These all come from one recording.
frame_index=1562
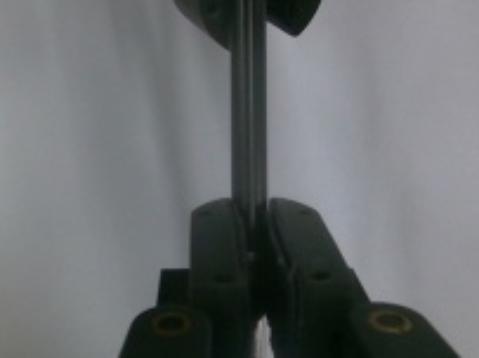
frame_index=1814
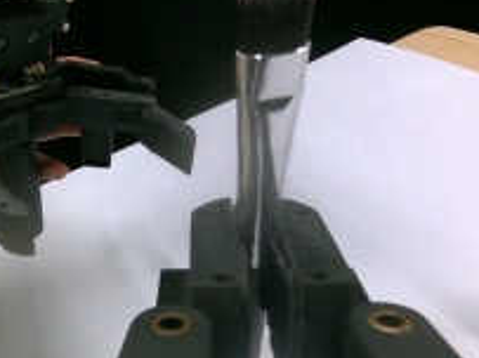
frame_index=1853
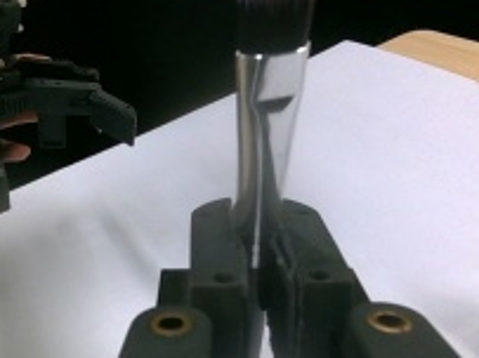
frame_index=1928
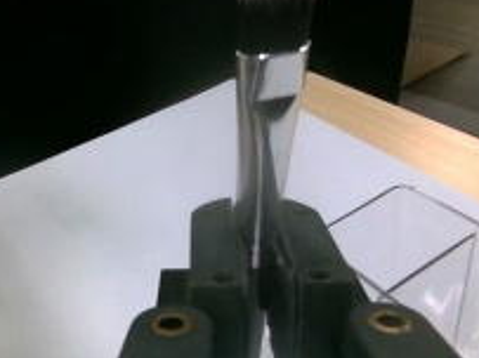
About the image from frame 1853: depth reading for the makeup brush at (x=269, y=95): 3.2 inches
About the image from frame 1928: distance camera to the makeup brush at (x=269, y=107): 3.2 inches
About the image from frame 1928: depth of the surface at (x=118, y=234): 16.5 inches
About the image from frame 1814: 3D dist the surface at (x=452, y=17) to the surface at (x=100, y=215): 43.6 inches
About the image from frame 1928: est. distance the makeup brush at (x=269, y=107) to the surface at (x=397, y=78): 56.2 inches
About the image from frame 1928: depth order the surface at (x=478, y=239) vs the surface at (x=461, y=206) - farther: the surface at (x=461, y=206)
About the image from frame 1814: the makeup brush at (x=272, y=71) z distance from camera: 3.2 inches
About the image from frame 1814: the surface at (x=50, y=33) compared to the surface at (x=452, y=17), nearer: the surface at (x=50, y=33)
